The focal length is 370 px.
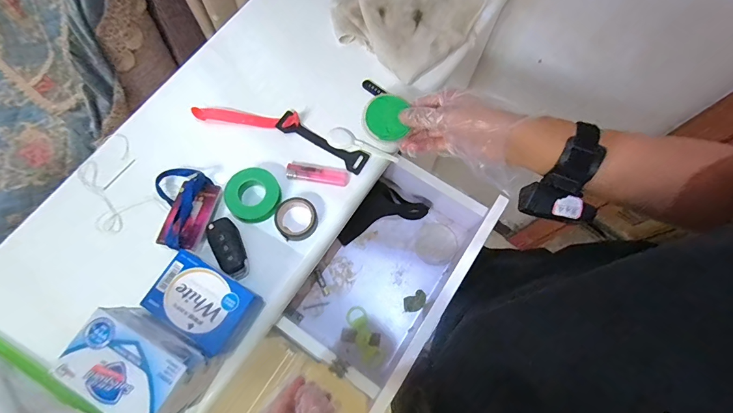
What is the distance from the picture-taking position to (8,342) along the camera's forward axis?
1.372ft

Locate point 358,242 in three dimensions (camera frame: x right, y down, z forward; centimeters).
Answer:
(-1.3, 5.6, 58.5)

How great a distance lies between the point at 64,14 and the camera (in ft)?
3.224

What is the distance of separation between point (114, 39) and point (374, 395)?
46.51 inches

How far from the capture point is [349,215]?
1.572 feet

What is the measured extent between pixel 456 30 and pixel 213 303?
1.595ft

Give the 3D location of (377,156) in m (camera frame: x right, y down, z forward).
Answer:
(0.015, -0.066, 0.496)

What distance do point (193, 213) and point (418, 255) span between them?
32.4cm

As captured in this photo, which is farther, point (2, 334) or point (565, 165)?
point (2, 334)

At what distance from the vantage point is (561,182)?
0.379 meters

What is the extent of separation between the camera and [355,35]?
551 mm

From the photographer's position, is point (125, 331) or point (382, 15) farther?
point (382, 15)

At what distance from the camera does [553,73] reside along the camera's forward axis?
0.780 meters

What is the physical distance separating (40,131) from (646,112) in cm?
157.9

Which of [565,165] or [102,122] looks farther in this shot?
[102,122]

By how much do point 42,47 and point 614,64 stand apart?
1.594m

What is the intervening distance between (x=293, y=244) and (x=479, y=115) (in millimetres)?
262

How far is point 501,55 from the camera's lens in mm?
806

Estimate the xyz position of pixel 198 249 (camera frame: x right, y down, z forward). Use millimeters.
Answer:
(-202, 52, 448)

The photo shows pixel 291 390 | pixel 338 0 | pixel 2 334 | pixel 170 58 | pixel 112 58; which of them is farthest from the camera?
pixel 170 58

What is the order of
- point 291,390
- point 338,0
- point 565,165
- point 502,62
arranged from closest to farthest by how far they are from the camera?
point 291,390
point 565,165
point 338,0
point 502,62

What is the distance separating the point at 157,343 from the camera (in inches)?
12.66

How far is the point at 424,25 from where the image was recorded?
0.532m
